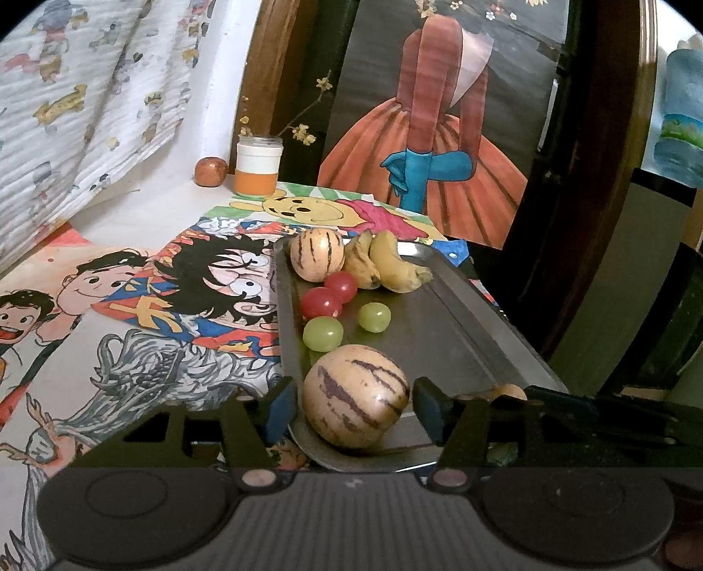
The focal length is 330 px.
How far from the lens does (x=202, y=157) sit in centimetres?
57.8

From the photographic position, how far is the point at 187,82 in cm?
37.6

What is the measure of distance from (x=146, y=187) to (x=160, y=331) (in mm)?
359

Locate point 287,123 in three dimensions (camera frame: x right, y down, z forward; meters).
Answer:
(-0.163, -0.441, 0.700)

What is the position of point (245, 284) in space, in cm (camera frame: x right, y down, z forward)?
(-9.6, -1.7, 27.8)

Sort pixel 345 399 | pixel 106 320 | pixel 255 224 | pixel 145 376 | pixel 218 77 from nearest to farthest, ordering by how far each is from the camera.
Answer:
1. pixel 345 399
2. pixel 145 376
3. pixel 106 320
4. pixel 255 224
5. pixel 218 77

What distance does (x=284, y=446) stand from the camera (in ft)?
0.481

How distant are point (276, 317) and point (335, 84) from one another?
2.364ft

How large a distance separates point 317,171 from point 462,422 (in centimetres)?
83.5

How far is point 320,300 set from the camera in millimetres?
238

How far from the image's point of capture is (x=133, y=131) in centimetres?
29.8

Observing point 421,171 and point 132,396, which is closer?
point 132,396

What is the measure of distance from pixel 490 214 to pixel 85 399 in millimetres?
982

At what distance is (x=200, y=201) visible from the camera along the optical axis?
1.524 ft

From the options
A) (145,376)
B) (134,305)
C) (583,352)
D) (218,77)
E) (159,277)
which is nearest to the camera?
(145,376)

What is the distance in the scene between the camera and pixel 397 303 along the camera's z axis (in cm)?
29.9

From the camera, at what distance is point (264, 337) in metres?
0.223

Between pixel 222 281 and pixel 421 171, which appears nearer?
pixel 222 281

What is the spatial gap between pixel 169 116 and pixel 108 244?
22.8cm

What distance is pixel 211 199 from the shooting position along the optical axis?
1.593 feet

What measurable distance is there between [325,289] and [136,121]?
33.9 centimetres

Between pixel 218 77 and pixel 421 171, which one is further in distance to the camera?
pixel 421 171

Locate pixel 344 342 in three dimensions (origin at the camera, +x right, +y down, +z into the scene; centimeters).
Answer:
(-0.7, 2.8, 23.6)
